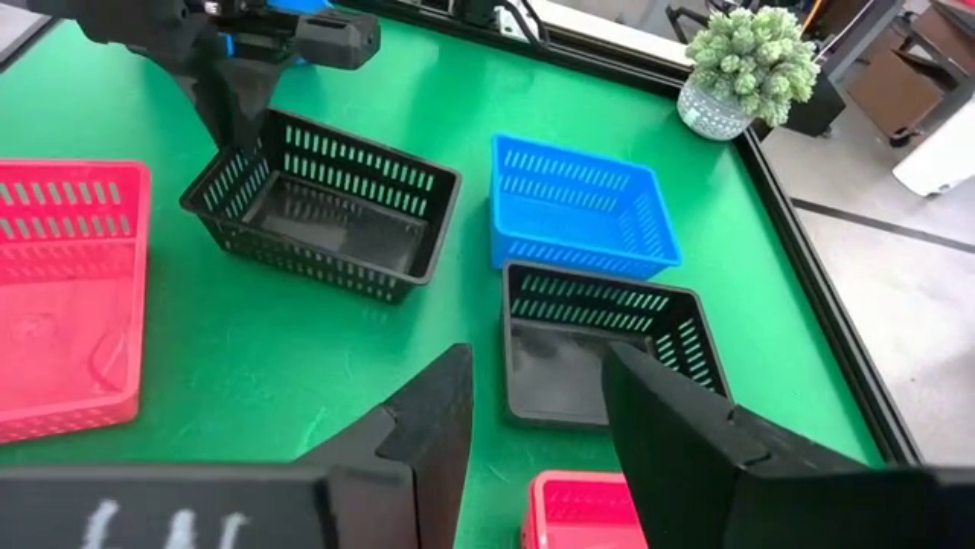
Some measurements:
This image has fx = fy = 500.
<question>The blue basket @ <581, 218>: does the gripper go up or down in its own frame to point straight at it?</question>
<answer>It's down in the gripper's frame.</answer>
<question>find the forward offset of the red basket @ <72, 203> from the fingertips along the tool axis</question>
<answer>That'd be 18.6 centimeters.</answer>
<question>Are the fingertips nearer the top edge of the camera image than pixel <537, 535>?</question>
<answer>Yes.</answer>
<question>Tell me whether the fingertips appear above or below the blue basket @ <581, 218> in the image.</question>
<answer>In the image, the fingertips are below the blue basket @ <581, 218>.</answer>
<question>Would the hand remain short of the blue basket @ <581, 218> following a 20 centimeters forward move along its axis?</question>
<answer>Yes.</answer>
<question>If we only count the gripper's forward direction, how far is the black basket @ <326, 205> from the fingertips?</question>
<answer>About 27.9 centimeters along the axis.</answer>
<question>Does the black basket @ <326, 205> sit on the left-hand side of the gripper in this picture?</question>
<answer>Yes.</answer>
